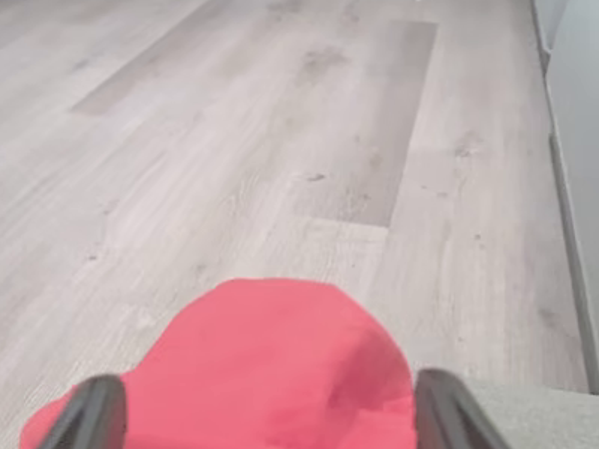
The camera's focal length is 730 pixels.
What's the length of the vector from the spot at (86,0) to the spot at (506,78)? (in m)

1.33 m

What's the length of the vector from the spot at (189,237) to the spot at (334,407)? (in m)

1.02 m

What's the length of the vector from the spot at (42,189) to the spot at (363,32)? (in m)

1.18 m

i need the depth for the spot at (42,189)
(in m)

1.29 m

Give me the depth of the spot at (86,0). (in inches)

94 in

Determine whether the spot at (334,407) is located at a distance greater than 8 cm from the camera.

yep

